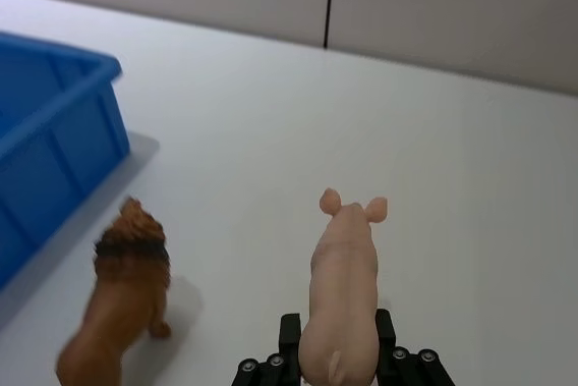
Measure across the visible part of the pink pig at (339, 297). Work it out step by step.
True size ≈ 2.7 cm
Opposite edges: (309, 293), (377, 302)
Size in pixels = sqrt((377 - 309)^2 + (302 - 293)^2) = 69 px
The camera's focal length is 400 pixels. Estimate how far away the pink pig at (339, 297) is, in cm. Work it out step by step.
Distance = focal length * true size / size in pixels = 400 * 2.7 / 69 = 15.7 cm
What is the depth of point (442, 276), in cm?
25.3
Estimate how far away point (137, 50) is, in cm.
42.4
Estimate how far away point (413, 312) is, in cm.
23.4
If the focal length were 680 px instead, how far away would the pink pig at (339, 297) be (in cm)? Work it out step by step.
Distance = focal length * true size / size in pixels = 680 * 2.7 / 69 = 26.6 cm
